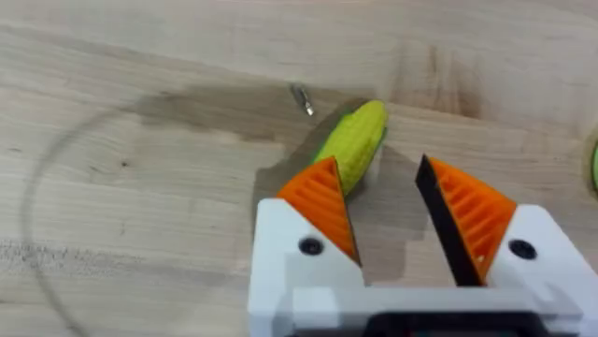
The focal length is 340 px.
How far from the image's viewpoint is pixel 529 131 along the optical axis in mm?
204

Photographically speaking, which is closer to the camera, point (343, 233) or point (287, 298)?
point (287, 298)

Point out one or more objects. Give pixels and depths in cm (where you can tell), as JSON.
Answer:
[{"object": "small screw", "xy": [301, 98], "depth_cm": 17.9}, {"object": "yellow-green corn vegetable", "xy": [354, 140]}]

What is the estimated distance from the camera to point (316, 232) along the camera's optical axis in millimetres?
118

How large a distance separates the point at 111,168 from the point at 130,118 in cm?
3.1

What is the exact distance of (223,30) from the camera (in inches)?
6.47

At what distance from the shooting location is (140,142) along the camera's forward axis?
0.607 ft

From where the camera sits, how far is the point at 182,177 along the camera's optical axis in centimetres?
19.1

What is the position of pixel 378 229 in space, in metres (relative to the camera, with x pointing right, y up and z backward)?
(0.050, -0.035, -0.207)

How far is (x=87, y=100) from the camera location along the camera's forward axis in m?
0.173

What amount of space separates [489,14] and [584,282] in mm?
134

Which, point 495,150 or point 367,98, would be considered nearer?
point 367,98

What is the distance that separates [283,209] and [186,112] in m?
0.085

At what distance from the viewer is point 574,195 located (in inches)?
9.04

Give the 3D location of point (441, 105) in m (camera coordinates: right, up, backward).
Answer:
(0.081, 0.037, -0.190)

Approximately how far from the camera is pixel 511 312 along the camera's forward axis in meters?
0.087

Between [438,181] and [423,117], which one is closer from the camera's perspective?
[438,181]

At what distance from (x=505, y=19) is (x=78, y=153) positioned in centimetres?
23.5
